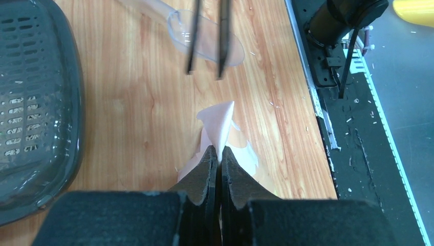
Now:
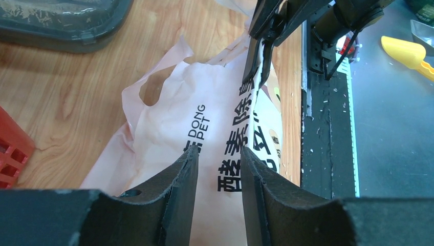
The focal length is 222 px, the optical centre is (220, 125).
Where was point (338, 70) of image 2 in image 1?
[352, 71]
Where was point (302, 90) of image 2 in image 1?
[317, 117]
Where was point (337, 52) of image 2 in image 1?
[344, 46]
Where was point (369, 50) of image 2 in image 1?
[382, 27]
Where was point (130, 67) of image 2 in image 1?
[113, 182]
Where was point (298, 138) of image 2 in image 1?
[330, 181]
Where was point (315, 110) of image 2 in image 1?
[339, 135]
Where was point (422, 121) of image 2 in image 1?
out of view
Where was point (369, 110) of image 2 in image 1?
[403, 107]
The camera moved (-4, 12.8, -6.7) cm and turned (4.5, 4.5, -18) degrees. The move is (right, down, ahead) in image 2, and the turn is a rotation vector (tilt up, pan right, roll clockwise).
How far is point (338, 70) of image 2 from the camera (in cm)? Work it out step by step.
Match in image 1: (352, 71)
Lens distortion: small
With the camera's turn undone = (352, 71) rotated by (-4.5, -4.5, 18) degrees = (336, 129)
Disparity in y = 129 - 70 = 59 px
Pixels from centre = 129 - 125 = 4 px
Depth = (focal length * move down - pixels from centre * move ahead) / disparity = (222 * 12.8 - 4 * (-6.7)) / 59 = (2841.6 - (-26.8)) / 59 = 2868.4 / 59 = 48.6 cm
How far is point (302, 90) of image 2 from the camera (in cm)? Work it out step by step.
Match in image 1: (317, 117)
Lens distortion: small
With the camera's turn undone = (317, 117) rotated by (-4.5, -4.5, 18) degrees = (293, 161)
Disparity in y = 161 - 90 = 71 px
Pixels from centre = 161 - 125 = 36 px
Depth = (focal length * move down - pixels from centre * move ahead) / disparity = (222 * 12.8 - 36 * (-6.7)) / 71 = (2841.6 - (-241.2)) / 71 = 3082.8 / 71 = 43.4 cm
